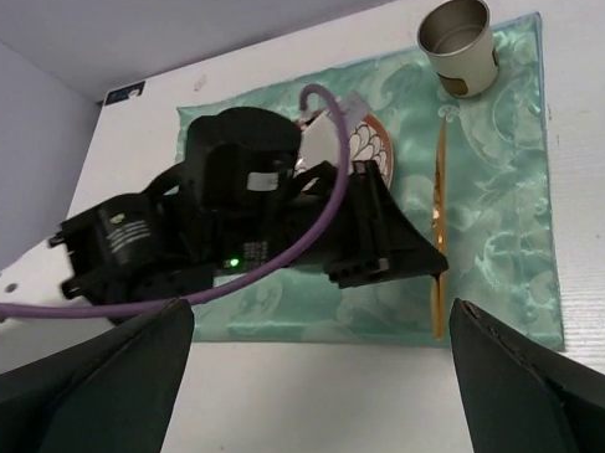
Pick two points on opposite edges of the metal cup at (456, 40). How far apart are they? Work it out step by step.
True span ≈ 10.4 cm
Opposite edges: (449, 0), (466, 97)
Span in pixels = √((466 − 449)² + (97 − 0)²) = 98 px
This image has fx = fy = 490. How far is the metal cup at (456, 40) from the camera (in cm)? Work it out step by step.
Depth = focal length × true span ÷ span in pixels = 490 × 10.4 ÷ 98 = 52.0 cm
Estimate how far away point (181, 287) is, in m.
0.310
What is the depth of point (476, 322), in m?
0.126
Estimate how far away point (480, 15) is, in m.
0.509
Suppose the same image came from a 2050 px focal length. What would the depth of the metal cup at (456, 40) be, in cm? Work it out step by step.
Depth = focal length × true span ÷ span in pixels = 2050 × 10.4 ÷ 98 = 217.6 cm
